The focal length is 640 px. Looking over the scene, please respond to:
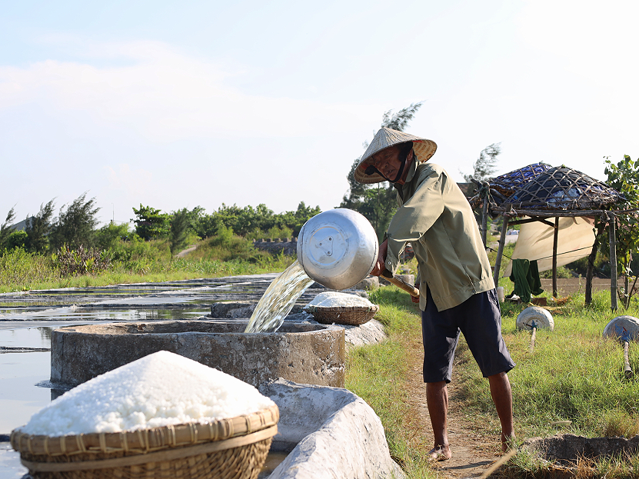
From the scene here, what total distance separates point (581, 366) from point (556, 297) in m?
7.11

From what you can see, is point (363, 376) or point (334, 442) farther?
point (363, 376)

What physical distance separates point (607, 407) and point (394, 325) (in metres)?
4.47

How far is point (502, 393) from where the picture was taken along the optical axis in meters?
3.51

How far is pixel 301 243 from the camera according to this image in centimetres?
324

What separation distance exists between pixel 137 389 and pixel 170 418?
14 cm

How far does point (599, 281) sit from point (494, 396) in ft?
68.4

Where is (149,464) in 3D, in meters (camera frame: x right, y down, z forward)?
(-0.42, 0.56, 1.61)

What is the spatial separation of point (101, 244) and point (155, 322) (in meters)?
24.8

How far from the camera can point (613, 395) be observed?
435cm

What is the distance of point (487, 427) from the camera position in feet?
13.8

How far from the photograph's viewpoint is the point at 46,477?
162 centimetres

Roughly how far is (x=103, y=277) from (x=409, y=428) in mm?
17133

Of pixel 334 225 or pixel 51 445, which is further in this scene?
pixel 334 225

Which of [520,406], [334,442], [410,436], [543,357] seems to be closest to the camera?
[334,442]

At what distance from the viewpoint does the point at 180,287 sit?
1727 cm

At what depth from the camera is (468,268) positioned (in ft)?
11.1

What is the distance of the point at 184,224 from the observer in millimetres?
34938

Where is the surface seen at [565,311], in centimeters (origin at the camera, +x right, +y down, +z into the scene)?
(400, 116, 1065)

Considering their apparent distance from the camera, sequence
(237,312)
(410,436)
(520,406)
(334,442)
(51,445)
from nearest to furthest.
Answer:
1. (51,445)
2. (334,442)
3. (410,436)
4. (520,406)
5. (237,312)

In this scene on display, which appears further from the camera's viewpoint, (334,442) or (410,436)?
(410,436)

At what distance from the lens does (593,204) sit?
970 cm

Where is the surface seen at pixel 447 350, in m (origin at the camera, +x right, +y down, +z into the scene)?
(0.69, 0.60, 3.51)
